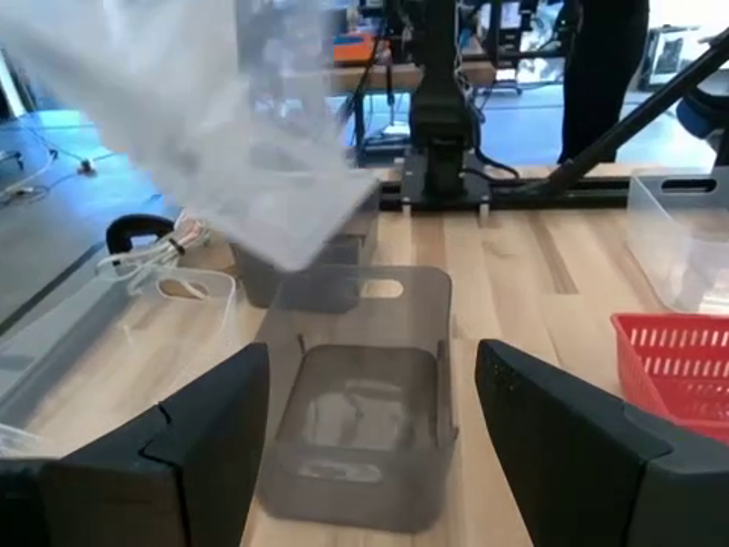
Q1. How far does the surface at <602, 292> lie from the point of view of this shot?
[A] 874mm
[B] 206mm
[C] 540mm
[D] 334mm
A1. C

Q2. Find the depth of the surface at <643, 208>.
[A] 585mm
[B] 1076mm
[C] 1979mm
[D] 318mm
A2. A

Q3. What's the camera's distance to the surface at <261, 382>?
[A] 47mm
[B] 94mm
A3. B

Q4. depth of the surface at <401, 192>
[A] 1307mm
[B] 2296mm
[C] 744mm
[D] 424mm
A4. C

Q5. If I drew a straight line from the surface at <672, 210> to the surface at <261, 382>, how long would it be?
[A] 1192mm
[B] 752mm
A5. B

